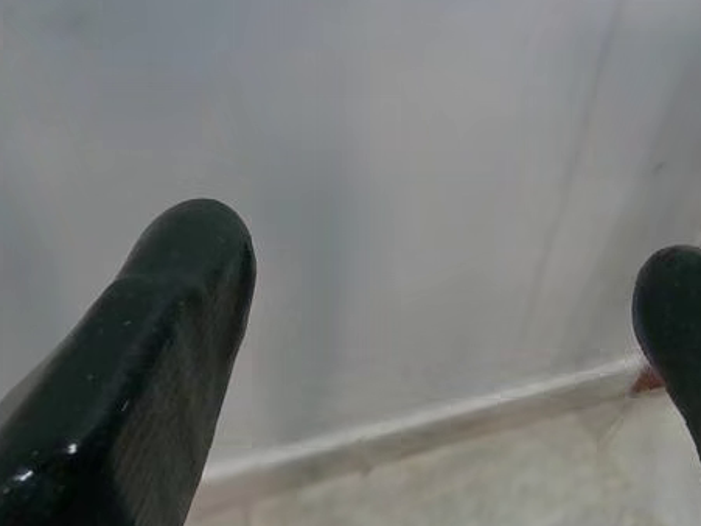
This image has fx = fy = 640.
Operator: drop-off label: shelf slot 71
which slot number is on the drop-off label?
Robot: the label says slot 71.
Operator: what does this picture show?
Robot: two dark gripper fingers in front of a plain grey surface, with a pale strip running along its bottom edge.
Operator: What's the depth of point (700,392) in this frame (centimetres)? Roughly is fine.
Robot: 8cm
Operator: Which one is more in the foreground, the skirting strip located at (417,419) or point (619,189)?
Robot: point (619,189)
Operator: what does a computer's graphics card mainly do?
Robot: renders images for the display
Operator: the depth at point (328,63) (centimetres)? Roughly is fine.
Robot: 52cm
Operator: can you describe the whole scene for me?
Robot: two dark, shiny gripper fingers reach in from the left and right, with nothing held between them. behind them is a smooth, blurry grey surface with a pale strip along its bottom edge and a light, mottled surface below that. a small reddish-brown bit shows near the right finger.
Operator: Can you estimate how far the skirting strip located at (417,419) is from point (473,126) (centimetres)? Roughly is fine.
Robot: 49cm
